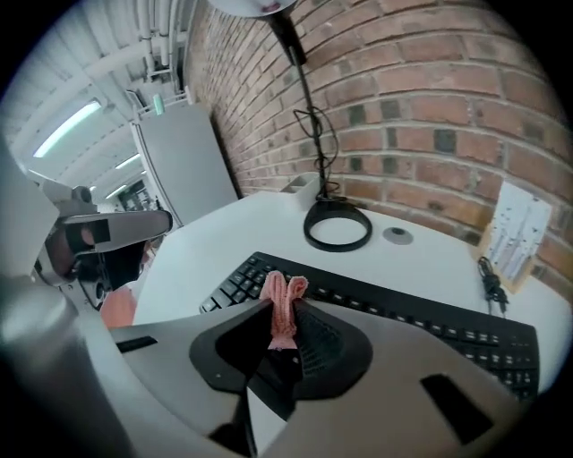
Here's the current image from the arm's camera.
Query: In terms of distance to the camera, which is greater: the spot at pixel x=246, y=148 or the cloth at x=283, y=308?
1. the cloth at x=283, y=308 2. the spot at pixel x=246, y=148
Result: 2
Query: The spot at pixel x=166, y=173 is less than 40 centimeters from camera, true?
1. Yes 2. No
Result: 2
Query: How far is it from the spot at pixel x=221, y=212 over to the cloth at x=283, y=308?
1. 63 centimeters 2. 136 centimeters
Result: 1
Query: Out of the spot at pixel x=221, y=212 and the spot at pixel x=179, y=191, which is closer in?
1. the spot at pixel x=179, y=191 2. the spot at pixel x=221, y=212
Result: 2
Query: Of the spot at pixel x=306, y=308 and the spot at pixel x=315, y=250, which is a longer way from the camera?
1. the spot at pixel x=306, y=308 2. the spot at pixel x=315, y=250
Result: 2
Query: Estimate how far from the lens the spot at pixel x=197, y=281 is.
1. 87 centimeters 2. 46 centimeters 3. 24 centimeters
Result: 3
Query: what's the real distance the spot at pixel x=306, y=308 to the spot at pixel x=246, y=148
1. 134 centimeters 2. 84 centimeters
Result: 2
